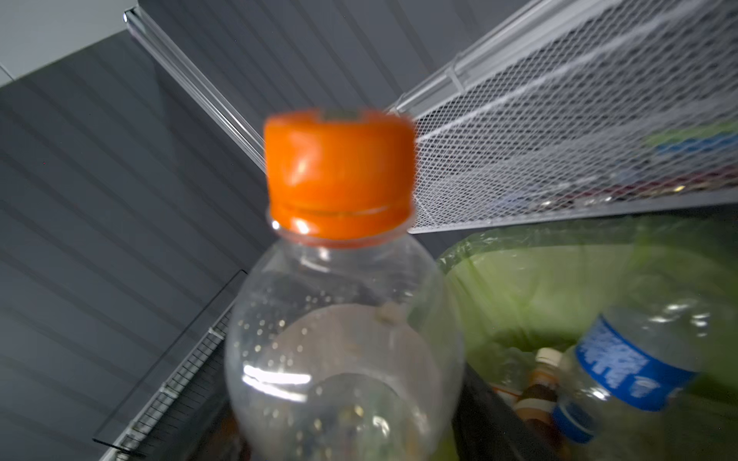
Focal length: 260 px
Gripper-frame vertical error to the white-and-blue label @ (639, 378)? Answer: Down by 8.9 centimetres.
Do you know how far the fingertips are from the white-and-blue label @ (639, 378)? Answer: 23.2 centimetres.
